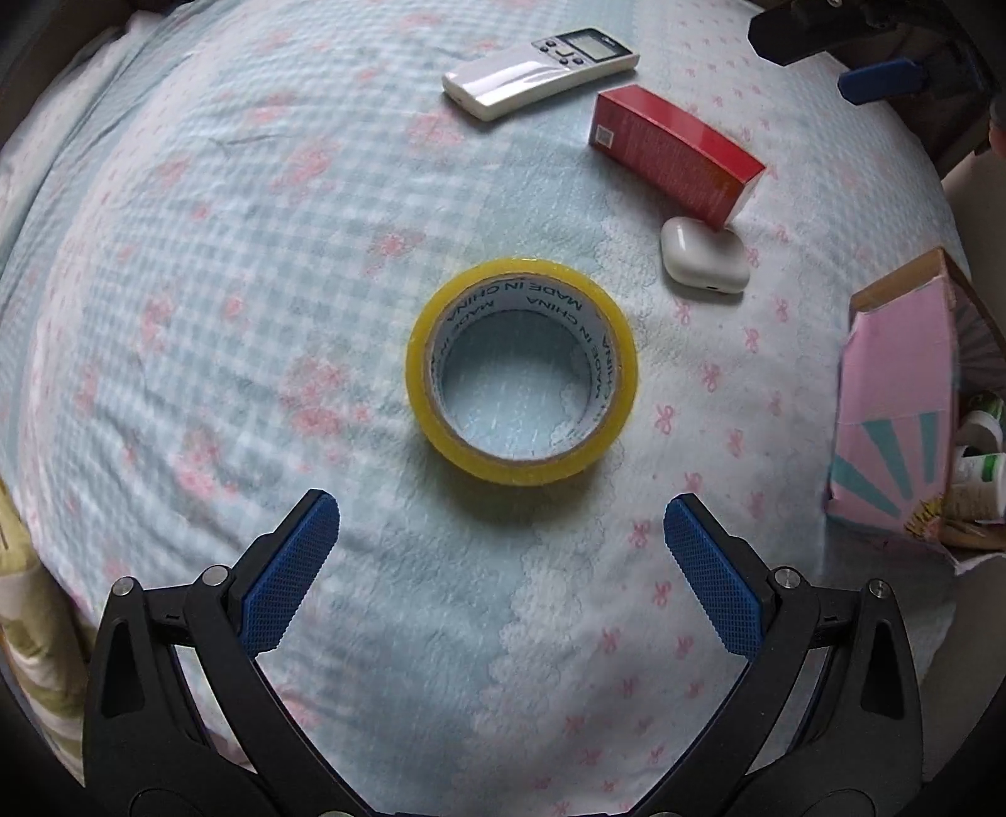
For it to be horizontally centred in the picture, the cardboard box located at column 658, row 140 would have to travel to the left.
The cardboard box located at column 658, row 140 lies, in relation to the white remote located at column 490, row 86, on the right side of it in the image.
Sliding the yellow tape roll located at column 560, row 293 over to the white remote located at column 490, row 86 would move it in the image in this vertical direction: up.
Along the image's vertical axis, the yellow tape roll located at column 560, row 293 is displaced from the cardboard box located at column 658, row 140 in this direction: down.
